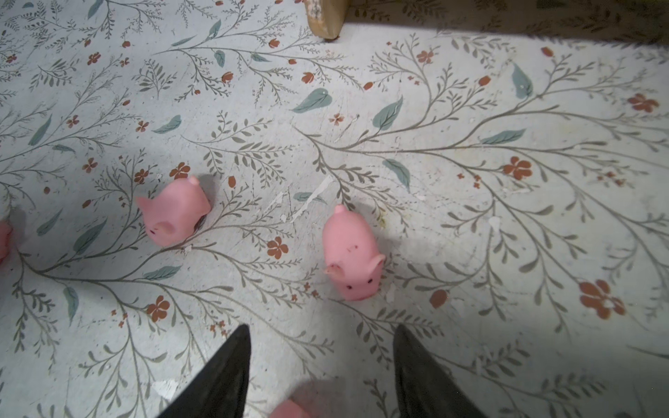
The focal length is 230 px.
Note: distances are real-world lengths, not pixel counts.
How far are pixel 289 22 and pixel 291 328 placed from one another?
250 mm

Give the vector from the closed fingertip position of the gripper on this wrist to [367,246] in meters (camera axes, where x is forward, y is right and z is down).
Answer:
(0.032, 0.025, -0.029)

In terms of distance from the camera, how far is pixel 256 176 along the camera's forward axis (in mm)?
179

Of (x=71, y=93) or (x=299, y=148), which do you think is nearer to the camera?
(x=299, y=148)

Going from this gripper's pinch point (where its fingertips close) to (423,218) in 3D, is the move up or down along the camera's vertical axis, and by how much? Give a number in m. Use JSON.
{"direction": "up", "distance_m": 0.041}

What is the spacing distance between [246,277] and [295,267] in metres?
0.034

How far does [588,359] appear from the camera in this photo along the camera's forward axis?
11.6 centimetres

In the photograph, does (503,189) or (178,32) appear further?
(178,32)

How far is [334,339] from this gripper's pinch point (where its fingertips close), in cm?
4.8

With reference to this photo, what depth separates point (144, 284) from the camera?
16.5 centimetres

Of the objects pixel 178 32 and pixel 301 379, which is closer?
pixel 301 379

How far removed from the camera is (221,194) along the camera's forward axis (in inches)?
7.03

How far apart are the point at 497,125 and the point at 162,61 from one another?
30.5 centimetres

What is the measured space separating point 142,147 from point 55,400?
0.569 ft

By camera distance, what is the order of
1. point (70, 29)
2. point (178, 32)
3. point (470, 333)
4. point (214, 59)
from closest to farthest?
point (470, 333)
point (214, 59)
point (178, 32)
point (70, 29)

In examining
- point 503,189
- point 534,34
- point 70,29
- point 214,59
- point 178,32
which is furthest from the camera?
point 70,29

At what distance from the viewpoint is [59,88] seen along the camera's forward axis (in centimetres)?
25.2

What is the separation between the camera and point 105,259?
0.176 m

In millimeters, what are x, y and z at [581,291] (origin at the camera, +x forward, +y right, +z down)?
(125, 137, 44)

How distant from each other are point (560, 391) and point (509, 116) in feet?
0.490

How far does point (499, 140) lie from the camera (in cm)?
15.8

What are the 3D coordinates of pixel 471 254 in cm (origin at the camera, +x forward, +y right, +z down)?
(13.9, 8.8, 2.9)

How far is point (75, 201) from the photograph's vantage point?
0.653ft

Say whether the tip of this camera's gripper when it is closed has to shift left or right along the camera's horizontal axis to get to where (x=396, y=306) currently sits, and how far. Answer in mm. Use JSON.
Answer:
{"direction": "right", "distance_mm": 44}

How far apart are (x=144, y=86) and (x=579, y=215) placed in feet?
1.170

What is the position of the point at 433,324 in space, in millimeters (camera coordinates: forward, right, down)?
(130, 62, 63)

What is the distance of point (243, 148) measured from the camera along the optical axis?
0.189m
